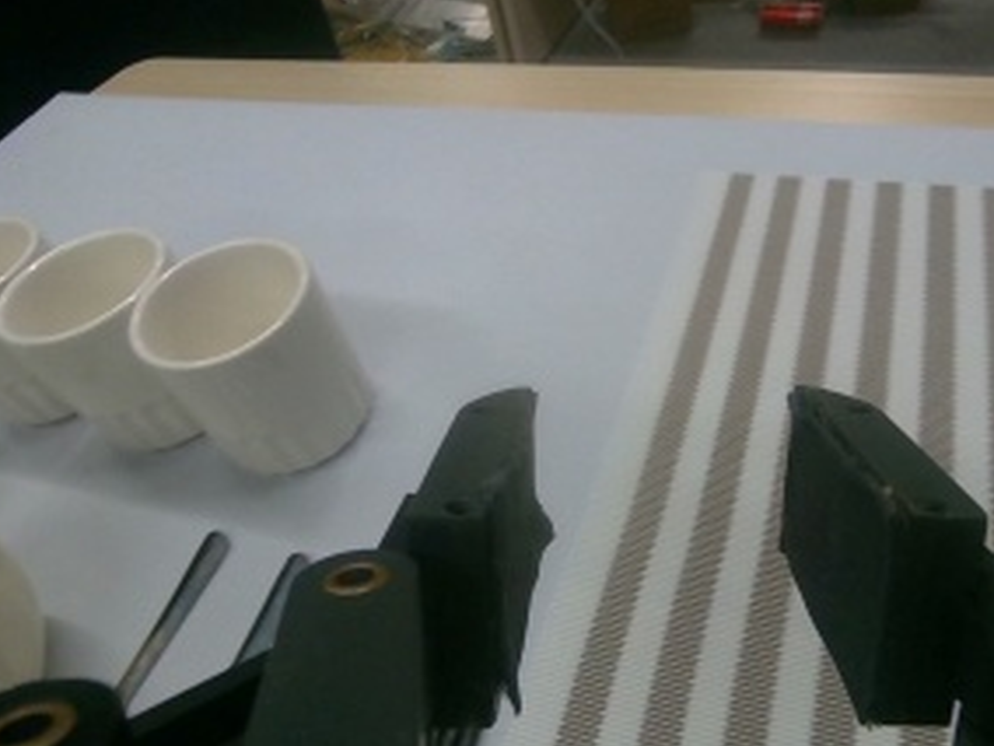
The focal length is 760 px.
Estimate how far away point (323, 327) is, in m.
0.265
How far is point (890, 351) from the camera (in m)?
0.286
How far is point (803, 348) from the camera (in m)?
0.294
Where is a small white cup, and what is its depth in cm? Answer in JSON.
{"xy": [246, 348], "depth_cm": 23.9}
